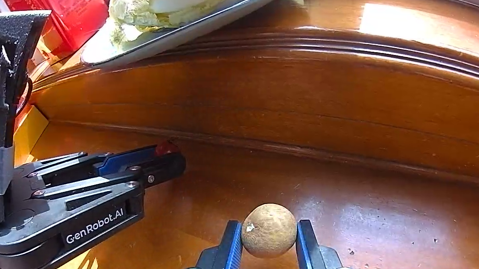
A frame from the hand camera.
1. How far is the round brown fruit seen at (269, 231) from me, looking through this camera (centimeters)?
11cm
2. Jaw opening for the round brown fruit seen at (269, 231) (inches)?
1in
